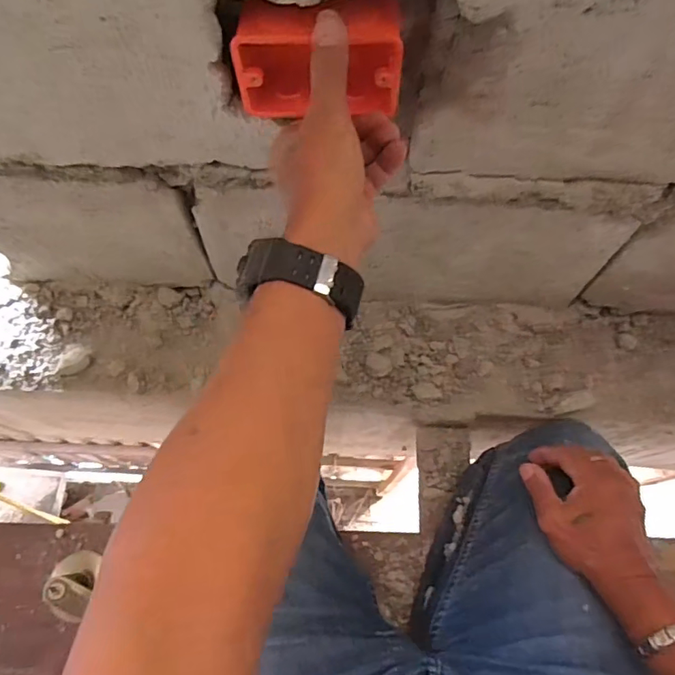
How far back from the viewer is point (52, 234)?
0.541 meters

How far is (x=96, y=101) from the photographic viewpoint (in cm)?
37.1

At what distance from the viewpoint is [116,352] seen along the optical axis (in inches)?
24.35

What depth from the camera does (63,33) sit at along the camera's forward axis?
1.052 feet

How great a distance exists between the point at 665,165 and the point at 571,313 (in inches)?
10.09

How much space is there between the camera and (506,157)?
0.402 metres

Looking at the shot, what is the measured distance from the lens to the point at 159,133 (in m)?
0.397

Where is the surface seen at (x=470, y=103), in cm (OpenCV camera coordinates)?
(9.2, -16.2, 36.6)

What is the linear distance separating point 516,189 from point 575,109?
7.9cm

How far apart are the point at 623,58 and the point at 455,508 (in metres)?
0.422

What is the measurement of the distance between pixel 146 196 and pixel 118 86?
0.118 m

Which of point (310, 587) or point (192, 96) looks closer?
point (192, 96)

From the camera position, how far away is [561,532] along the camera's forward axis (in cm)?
42.7

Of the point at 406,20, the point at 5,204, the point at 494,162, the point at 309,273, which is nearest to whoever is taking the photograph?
the point at 309,273

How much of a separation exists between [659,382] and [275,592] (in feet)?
1.836

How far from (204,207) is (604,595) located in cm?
46.5

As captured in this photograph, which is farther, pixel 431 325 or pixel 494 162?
pixel 431 325

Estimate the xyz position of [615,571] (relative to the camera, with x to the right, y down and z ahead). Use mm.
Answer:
(217, 183, 411)

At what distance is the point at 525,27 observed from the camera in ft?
1.000

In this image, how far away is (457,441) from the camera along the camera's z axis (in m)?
0.618

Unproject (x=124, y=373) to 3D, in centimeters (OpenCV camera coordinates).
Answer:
(-25.2, 4.3, 61.0)

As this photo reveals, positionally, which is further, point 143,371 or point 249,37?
point 143,371

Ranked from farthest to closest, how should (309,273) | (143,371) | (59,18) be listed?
(143,371) → (59,18) → (309,273)
